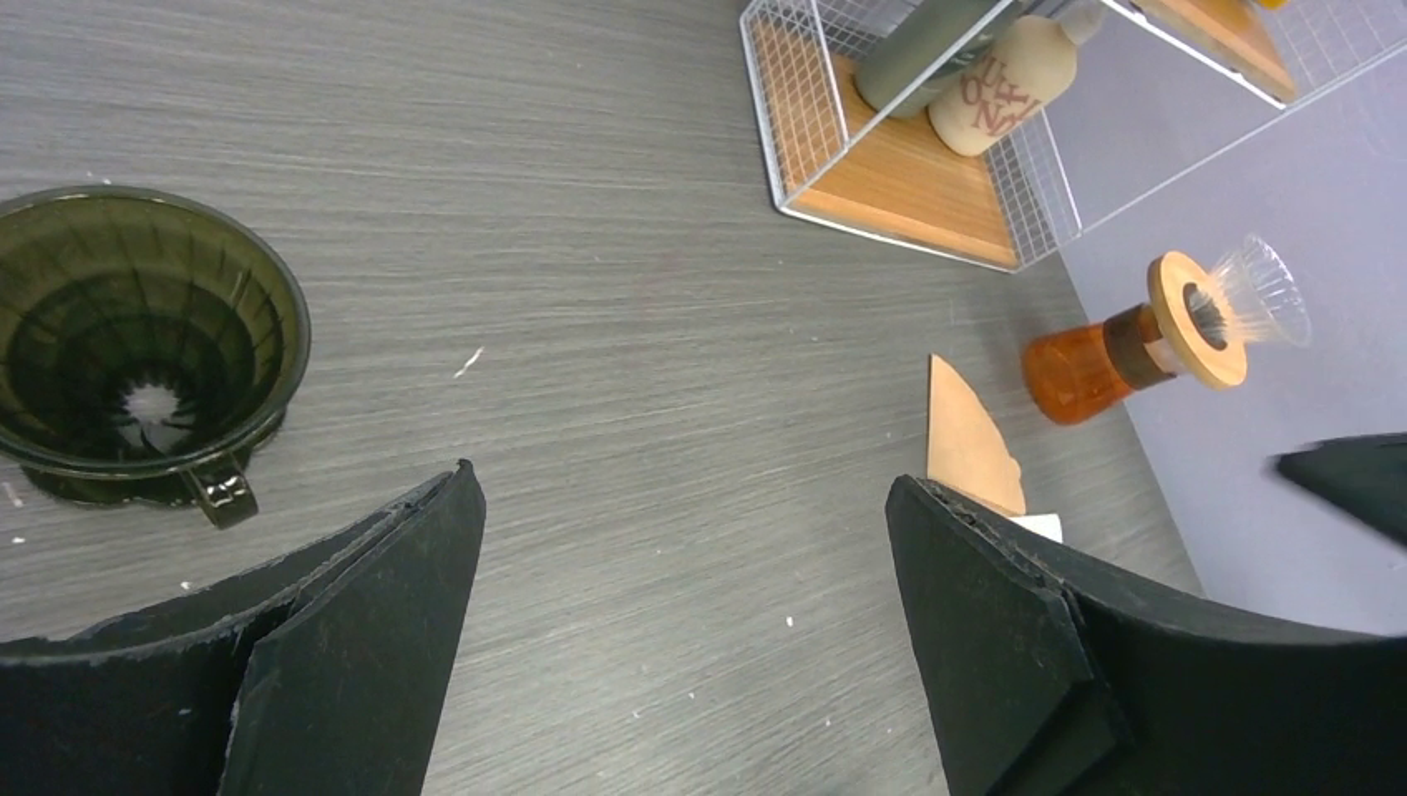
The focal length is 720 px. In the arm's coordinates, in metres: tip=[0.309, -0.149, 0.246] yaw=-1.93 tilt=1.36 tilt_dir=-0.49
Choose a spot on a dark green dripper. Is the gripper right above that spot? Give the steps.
Dark green dripper: at (151, 340)
Going straight down, the gripper lands at: (433, 629)
Error right in the picture: about -0.134 m
Error up in the picture: about 0.100 m
Picture right, in the arm's axes = (cos(yaw), sin(yaw)) = (cos(-1.93), sin(-1.93)) = (-0.352, -0.936)
Picture up, in the arm's axes = (-sin(yaw), cos(yaw)) = (0.936, -0.352)
Move = error right * picture right + error up * picture up = -0.134 * (-0.352, -0.936) + 0.100 * (0.936, -0.352) = (0.141, 0.090) m
Goal = tip + move = (0.309, -0.149) + (0.141, 0.090) = (0.450, -0.059) m
Length of the move = sqrt(0.141^2 + 0.090^2) = 0.167 m
Lined up (within 0.02 m)? 0.167 >= 0.02, so no
